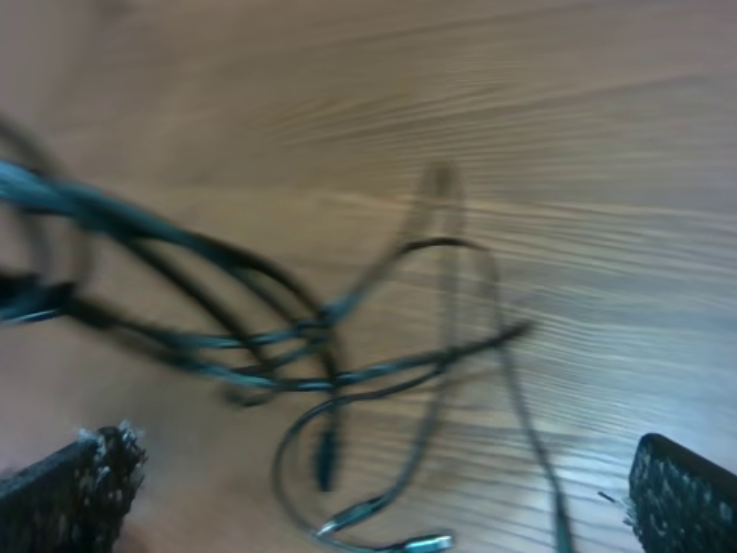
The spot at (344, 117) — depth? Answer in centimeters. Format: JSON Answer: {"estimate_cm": 53.7}
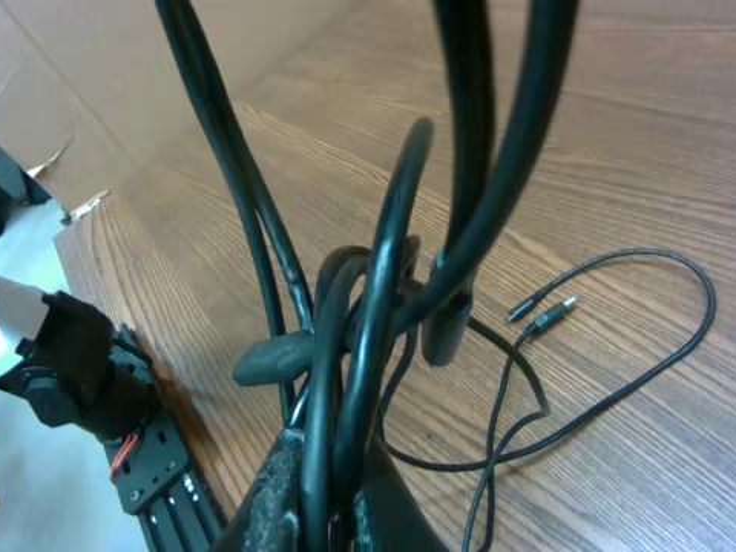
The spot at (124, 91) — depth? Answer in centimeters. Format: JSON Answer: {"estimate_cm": 84.6}
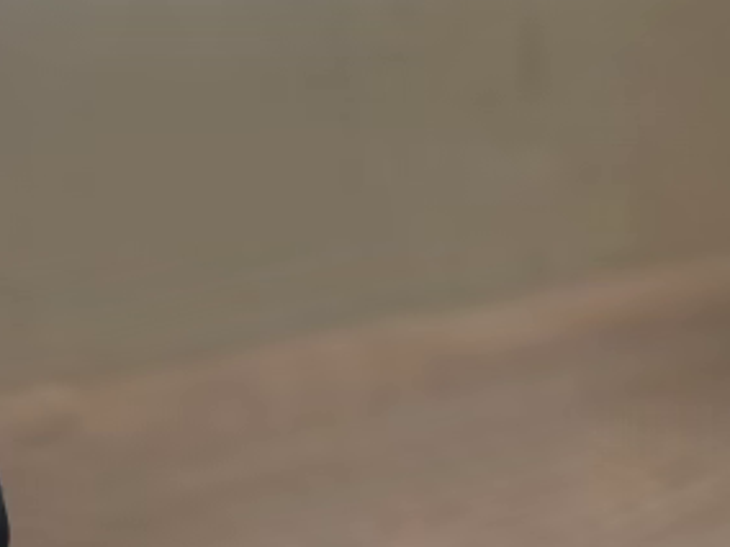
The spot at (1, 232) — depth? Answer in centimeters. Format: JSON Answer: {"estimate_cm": 58.3}
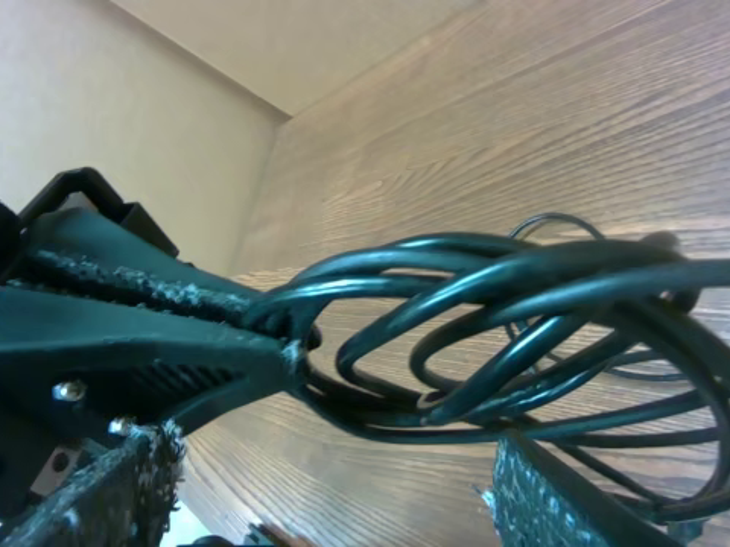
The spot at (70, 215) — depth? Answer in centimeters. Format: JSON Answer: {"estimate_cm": 13.4}
